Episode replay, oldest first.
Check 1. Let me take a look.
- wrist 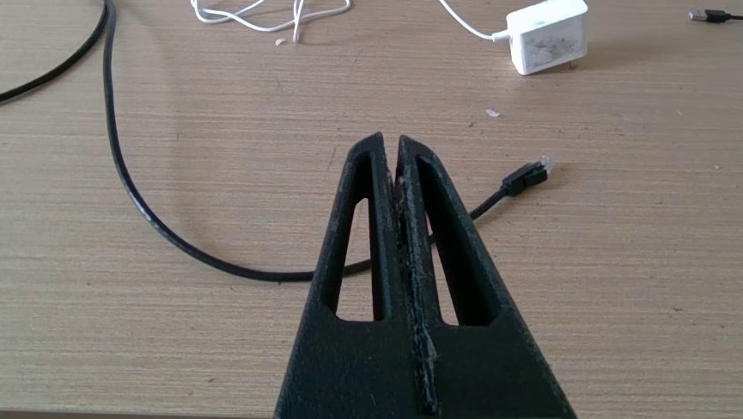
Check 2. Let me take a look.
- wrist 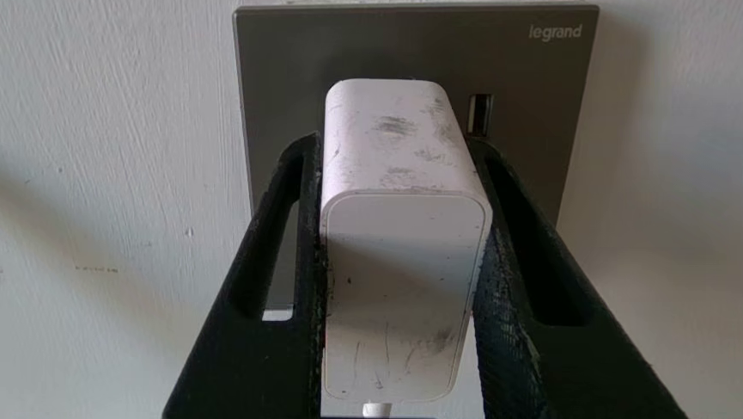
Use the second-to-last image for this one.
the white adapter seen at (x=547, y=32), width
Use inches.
2.4 in.
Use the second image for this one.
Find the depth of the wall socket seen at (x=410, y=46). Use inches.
5.6 in.
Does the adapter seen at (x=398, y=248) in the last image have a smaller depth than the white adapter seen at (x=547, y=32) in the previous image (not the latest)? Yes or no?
Yes.
